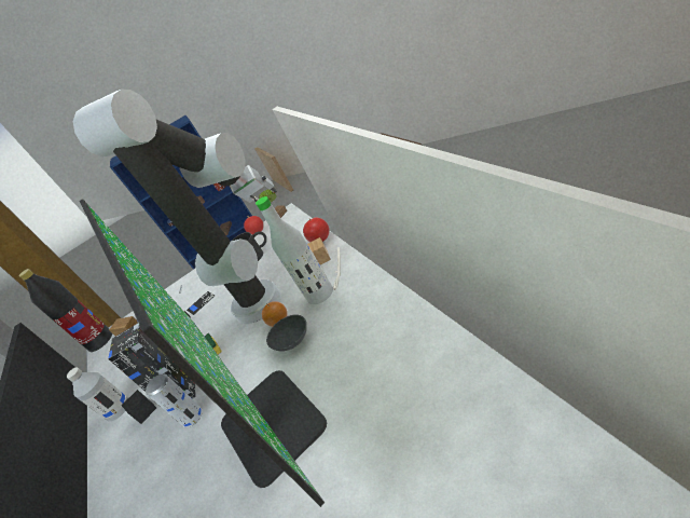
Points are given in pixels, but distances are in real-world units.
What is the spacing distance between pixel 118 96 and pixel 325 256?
0.623 metres

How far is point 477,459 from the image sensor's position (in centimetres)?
69.2

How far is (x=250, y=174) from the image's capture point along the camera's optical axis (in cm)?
120.1

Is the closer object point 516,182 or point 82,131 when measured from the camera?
point 516,182

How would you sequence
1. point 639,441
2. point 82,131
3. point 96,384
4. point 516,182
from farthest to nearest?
point 96,384 → point 82,131 → point 639,441 → point 516,182

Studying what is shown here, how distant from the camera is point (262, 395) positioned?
0.965m

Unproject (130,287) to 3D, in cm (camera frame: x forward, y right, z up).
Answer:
(48.6, -23.1, -3.1)

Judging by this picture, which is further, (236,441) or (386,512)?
(236,441)

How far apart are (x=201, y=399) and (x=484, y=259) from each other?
71.1 cm

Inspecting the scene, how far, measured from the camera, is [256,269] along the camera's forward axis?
3.813 ft

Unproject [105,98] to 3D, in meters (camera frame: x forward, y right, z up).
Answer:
(0.864, -0.460, 0.307)

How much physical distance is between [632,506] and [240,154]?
0.987 metres

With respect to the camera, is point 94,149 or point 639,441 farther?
point 94,149

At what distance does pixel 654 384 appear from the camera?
66.7 cm

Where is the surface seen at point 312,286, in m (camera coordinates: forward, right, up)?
(1.104, -0.081, -0.067)

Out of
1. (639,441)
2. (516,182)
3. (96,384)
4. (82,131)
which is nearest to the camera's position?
(516,182)

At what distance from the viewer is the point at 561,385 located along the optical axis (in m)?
0.938

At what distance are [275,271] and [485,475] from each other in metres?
0.837

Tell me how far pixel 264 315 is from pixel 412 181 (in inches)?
18.98

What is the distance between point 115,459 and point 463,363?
80.2 centimetres

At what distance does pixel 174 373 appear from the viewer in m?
1.023

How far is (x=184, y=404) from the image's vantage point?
968mm

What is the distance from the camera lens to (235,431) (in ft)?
3.021
